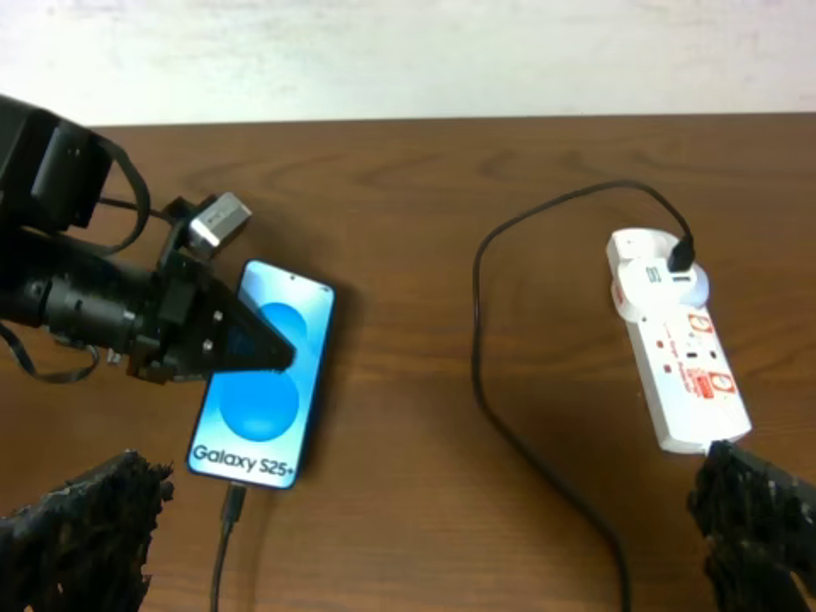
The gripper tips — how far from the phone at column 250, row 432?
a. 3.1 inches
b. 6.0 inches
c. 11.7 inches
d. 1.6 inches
c
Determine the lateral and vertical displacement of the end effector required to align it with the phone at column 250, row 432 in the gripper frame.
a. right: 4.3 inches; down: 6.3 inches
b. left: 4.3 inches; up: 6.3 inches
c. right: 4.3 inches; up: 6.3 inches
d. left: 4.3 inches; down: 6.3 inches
d
